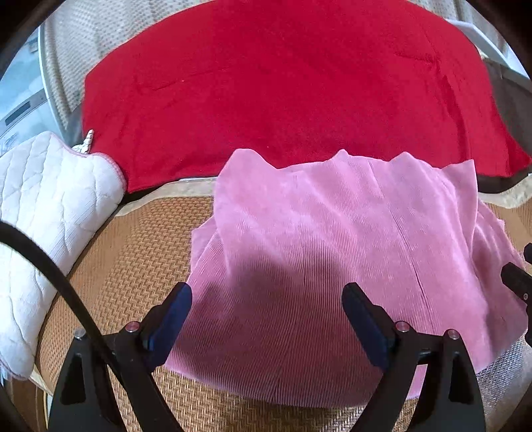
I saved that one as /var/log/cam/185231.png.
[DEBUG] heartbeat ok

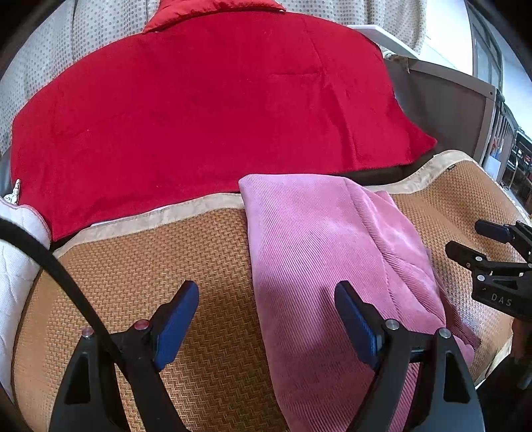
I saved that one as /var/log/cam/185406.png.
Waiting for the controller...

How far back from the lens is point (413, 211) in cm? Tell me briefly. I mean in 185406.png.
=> Depth: 33.5 cm.
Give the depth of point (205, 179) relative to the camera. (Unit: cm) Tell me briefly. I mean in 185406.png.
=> The camera is 35.8 cm from point (205, 179).
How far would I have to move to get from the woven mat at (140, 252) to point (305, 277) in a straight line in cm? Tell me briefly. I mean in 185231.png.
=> That's roughly 22.1 cm.
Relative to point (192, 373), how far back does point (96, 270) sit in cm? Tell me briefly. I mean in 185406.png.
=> 9.1 cm more distance.
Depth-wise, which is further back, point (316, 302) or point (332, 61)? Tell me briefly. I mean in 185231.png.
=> I'd go with point (332, 61).
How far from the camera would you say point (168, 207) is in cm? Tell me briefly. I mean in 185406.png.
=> Roughly 33.1 cm from the viewpoint.
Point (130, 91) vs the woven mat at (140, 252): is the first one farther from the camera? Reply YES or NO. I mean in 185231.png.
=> YES
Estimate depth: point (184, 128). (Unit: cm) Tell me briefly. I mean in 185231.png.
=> Estimated at 34.7 cm.
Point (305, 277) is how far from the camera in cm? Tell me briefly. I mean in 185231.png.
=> It's 14.2 cm away.
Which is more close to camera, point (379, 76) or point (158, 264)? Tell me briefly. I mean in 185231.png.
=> That's point (158, 264).
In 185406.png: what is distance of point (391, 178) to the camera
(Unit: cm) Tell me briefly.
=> Roughly 45.0 cm from the viewpoint.
